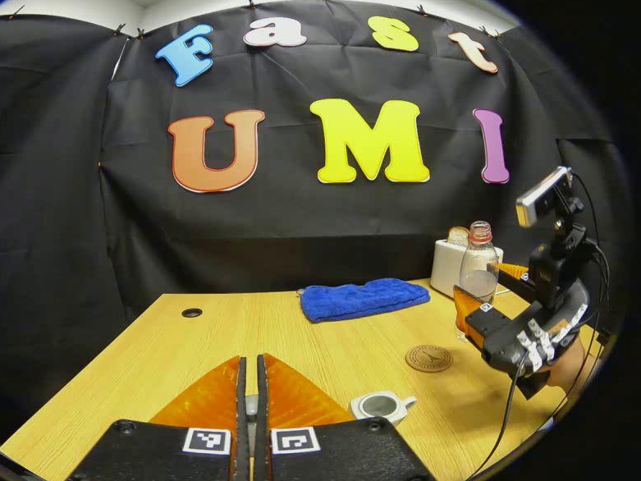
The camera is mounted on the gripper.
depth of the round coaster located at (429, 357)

About 16.0 inches

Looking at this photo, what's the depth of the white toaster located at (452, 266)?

About 25.4 inches

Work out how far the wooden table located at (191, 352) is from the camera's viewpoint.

About 15.5 inches

